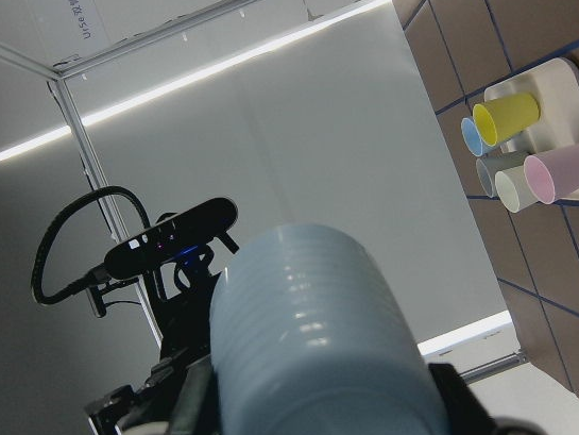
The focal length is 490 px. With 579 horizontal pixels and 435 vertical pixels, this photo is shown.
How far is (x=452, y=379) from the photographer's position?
0.14 m

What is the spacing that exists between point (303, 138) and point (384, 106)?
42.6 cm

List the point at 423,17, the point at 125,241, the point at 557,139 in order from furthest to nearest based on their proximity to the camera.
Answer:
the point at 423,17
the point at 557,139
the point at 125,241

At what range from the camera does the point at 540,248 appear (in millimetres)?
1014

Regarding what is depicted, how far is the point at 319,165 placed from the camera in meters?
2.48

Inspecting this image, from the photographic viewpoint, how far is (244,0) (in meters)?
1.35

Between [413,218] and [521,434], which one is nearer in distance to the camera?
[521,434]

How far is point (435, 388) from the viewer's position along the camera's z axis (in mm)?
121

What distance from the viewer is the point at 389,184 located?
2481mm

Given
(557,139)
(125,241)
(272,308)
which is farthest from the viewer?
(557,139)

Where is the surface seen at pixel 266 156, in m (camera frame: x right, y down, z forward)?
(-0.118, -0.305, 2.480)

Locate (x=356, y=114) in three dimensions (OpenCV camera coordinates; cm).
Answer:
(33.1, -51.0, 244.1)

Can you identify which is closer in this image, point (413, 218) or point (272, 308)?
point (272, 308)

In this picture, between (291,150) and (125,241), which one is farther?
(291,150)

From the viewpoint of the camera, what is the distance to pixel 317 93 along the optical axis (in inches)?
95.75

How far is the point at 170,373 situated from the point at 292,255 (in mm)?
107

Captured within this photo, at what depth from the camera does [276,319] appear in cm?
12.8

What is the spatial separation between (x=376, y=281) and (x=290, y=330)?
0.127 ft

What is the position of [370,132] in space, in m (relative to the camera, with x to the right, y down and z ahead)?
(0.401, -0.422, 2.451)

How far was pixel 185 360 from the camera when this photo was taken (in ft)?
0.81

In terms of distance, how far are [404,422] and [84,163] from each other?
4.793ft

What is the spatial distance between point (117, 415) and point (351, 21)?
2427mm

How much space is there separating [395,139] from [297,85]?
553mm
